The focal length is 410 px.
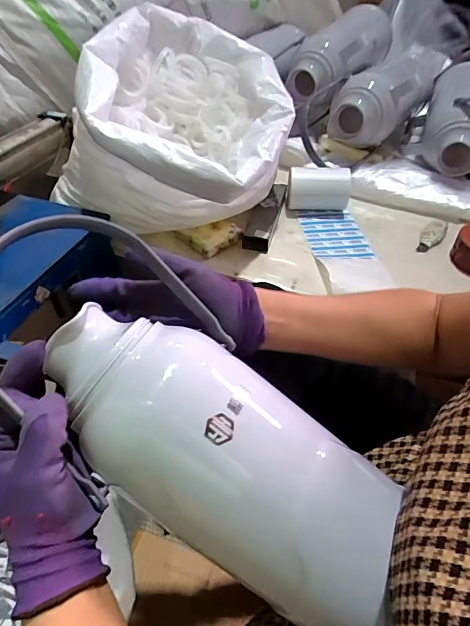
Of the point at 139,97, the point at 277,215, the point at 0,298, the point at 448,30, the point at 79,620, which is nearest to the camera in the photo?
the point at 79,620

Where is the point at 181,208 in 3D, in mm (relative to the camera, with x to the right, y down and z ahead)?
(-82, -162, 636)

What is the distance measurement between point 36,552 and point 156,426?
11.2 centimetres

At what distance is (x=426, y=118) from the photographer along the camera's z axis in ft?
3.080

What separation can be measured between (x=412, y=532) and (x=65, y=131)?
2.749 ft

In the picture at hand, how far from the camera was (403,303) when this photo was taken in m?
0.442

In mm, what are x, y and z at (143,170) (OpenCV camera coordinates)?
(-130, -201, 581)

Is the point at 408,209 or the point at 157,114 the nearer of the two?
the point at 157,114

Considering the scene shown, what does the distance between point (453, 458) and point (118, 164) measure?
0.536m

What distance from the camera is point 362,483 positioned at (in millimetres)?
352

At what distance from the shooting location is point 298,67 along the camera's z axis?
900 millimetres

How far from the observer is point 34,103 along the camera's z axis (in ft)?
2.809

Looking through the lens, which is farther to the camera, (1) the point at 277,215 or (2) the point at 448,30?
(2) the point at 448,30

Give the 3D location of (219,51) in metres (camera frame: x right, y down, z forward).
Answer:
(-0.028, -0.464, 0.732)

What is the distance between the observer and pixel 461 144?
2.629 feet

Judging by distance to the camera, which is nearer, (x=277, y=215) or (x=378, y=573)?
(x=378, y=573)

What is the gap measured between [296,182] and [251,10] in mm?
536

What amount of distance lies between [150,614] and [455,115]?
3.550 feet

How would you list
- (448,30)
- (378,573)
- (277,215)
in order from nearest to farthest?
1. (378,573)
2. (277,215)
3. (448,30)

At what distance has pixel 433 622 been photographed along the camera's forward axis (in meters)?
0.226

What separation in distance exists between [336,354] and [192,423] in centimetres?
18.2

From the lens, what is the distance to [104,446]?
0.312 metres

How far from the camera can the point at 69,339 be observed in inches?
12.47
